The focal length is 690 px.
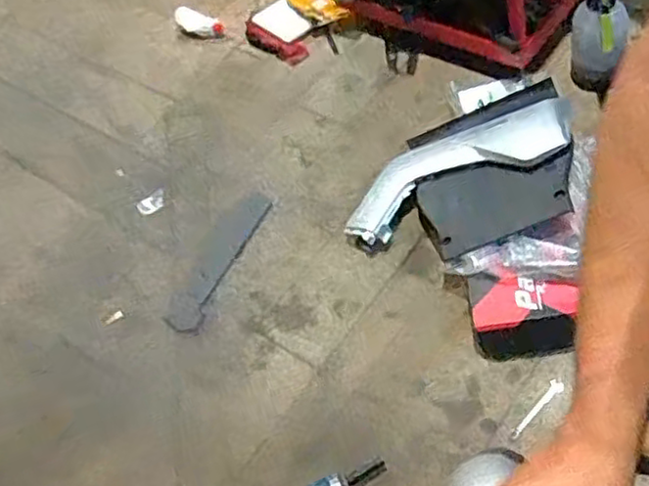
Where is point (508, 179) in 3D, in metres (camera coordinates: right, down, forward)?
(0.400, -0.138, 1.446)

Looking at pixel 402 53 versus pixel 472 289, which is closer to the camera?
pixel 472 289

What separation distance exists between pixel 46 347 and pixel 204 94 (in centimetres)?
77.8

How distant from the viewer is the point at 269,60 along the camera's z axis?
6.753ft

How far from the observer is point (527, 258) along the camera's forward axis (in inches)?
52.40

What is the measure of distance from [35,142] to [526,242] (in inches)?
54.37

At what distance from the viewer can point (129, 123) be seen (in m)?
2.04

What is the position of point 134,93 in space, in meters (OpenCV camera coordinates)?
(-0.513, -0.421, 2.094)

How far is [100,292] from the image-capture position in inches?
66.40

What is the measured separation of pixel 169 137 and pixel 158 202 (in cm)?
23.0

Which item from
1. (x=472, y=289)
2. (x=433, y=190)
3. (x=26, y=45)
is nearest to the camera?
(x=472, y=289)

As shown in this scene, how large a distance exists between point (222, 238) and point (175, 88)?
0.58 metres

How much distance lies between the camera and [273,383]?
149.3cm

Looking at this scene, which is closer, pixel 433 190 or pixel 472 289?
pixel 472 289

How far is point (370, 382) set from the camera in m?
1.45

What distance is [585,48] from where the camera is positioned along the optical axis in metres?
1.65

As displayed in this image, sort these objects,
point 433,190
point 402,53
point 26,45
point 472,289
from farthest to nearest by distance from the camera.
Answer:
point 26,45 → point 402,53 → point 433,190 → point 472,289

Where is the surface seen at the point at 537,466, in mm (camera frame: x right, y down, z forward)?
(106, 112, 329)

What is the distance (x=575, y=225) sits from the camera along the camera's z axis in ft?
4.32

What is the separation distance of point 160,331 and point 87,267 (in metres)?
0.27

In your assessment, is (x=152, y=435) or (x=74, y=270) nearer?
(x=152, y=435)

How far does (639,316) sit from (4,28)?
7.791 feet

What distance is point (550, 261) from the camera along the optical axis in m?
1.30
